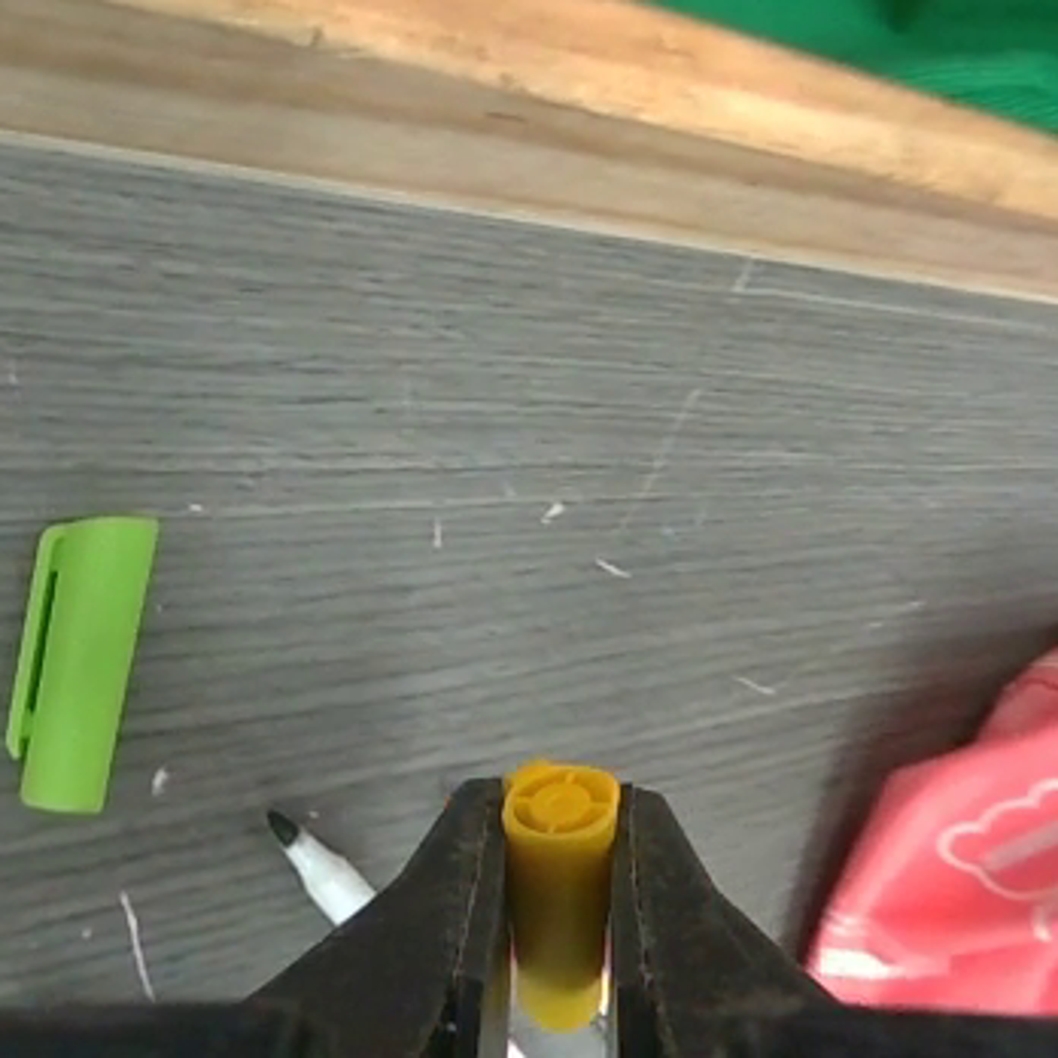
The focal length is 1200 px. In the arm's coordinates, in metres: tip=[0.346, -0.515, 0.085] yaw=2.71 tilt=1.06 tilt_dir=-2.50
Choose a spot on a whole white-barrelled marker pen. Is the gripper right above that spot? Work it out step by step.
Whole white-barrelled marker pen: at (326, 864)
Spot straight below the gripper: (312, 779)
Offset right in the image ≈ 0.000 m
Offset up in the image ≈ -0.013 m
Image right, in the arm's axes = (cos(yaw), sin(yaw)) = (cos(2.71), sin(2.71)) = (-0.908, 0.418)
Image up, in the arm's axes = (-sin(yaw), cos(yaw)) = (-0.418, -0.908)
Move = offset right × image right + offset up × image up = 0.000 × (-0.908, 0.418) + (-0.013) × (-0.418, -0.908) = (0.005, 0.012) m
Goal = tip + move = (0.346, -0.515) + (0.005, 0.012) = (0.351, -0.503) m
Length of the move = √(0.005² + 0.012²) = 0.013 m
Lined up (within 0.02 m)? 0.013 < 0.02, so yes
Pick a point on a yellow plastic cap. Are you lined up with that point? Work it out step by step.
Yellow plastic cap: at (560, 810)
Spot straight below the gripper: (312, 779)
Offset right in the image ≈ -0.016 m (measured in the arm's xy plane; from this camera angle, the point appears right of the landing spot)
Offset up in the image ≈ 0.003 m
Image right, in the arm's axes = (cos(yaw), sin(yaw)) = (cos(2.71), sin(2.71)) = (-0.908, 0.418)
Image up, in the arm's axes = (-sin(yaw), cos(yaw)) = (-0.418, -0.908)
Move = offset right × image right + offset up × image up = -0.016 × (-0.908, 0.418) + 0.003 × (-0.418, -0.908) = (0.013, -0.009) m
Goal = tip + move = (0.346, -0.515) + (0.013, -0.009) = (0.359, -0.524) m
Length of the move = √(0.013² + (-0.009)²) = 0.016 m
Lined up (within 0.02 m)? 0.016 < 0.02, so yes
